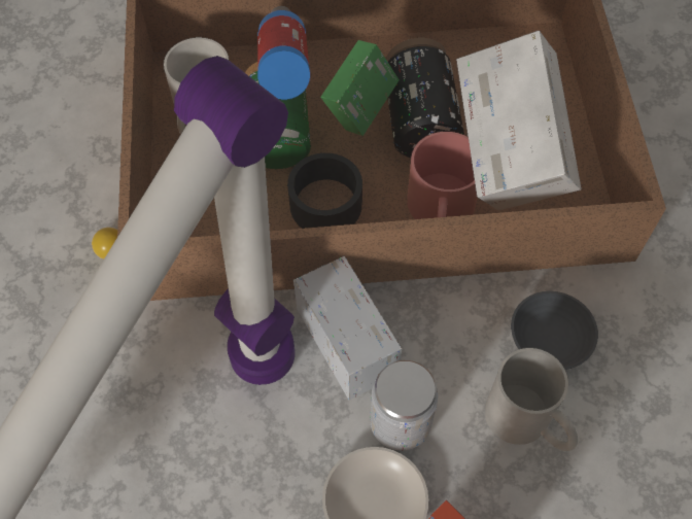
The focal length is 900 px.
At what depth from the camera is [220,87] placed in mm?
639

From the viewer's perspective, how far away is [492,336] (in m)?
1.046

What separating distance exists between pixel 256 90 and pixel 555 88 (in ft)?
1.574

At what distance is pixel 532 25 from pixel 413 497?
696mm

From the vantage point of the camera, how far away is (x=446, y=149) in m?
1.103

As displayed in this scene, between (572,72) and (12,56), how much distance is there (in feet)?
2.557

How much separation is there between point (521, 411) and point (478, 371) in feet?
0.431

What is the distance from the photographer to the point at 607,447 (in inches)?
38.67

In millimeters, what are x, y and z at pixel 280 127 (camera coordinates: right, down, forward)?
(-49, -99, 669)

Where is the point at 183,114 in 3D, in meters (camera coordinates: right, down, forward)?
(-0.119, -0.106, 0.658)

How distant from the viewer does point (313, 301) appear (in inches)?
38.71

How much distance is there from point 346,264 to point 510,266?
207mm

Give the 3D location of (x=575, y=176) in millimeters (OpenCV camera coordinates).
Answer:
(254, -92, 999)

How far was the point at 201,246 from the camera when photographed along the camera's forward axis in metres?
0.970

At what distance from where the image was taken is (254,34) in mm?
1243

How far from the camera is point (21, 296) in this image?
107.3cm

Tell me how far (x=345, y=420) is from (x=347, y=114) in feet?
1.188

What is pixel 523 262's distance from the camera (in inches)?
42.09
